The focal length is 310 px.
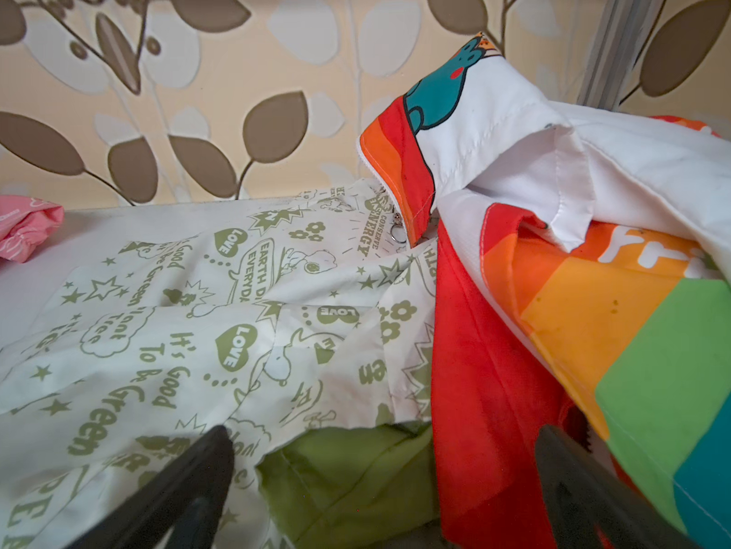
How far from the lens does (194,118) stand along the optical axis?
41.4cm

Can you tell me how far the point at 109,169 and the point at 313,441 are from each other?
0.508 m

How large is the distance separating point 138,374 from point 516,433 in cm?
21.4

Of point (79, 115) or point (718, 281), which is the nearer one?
point (718, 281)

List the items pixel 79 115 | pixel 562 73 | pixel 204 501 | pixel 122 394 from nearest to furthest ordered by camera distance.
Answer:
1. pixel 204 501
2. pixel 122 394
3. pixel 562 73
4. pixel 79 115

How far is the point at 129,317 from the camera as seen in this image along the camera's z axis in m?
0.215

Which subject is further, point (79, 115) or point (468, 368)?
point (79, 115)

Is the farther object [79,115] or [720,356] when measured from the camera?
[79,115]

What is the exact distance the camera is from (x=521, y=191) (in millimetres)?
175

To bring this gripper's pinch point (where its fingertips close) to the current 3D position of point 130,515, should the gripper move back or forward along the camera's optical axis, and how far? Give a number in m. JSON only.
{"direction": "back", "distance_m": 0.030}

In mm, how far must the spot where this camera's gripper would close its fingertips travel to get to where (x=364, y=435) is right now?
50

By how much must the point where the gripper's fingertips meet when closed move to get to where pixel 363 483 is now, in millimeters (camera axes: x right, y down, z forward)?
(-4, 36, 40)

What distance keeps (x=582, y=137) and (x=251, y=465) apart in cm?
24.1

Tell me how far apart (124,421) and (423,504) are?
16.2cm

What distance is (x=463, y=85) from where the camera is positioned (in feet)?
0.667

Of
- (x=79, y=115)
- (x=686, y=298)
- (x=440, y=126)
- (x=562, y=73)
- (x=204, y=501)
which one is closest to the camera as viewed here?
(x=204, y=501)

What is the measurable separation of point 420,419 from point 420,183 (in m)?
0.171

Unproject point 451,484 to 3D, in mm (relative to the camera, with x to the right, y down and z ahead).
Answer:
(36, 82, 128)

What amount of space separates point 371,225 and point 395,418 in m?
0.195

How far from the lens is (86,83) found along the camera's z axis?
39.1 centimetres

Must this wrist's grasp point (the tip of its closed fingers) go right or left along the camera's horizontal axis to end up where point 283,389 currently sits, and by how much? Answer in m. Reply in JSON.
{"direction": "left", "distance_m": 0.055}

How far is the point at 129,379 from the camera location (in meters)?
0.193

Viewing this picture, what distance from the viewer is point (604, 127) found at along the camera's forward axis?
0.534 ft

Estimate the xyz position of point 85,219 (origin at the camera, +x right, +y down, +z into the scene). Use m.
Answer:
(-0.374, -0.070, 0.432)

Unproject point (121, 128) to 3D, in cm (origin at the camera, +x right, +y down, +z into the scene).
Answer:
(-32.3, -18.2, 42.2)

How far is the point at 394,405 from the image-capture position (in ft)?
0.491

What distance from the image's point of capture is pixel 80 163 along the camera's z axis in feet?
1.479
